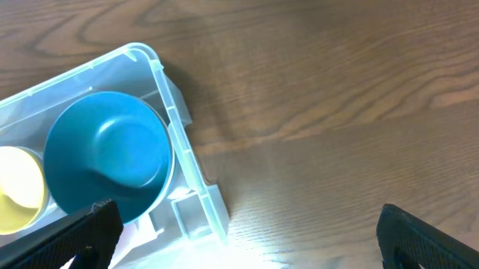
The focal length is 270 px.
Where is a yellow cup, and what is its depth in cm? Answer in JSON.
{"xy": [16, 197], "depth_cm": 38.2}
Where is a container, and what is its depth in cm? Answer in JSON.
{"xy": [185, 224], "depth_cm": 41.1}
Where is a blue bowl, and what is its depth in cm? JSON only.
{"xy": [109, 154], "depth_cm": 39.5}
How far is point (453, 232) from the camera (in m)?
0.377
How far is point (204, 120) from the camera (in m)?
0.424
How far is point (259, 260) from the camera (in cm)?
39.9
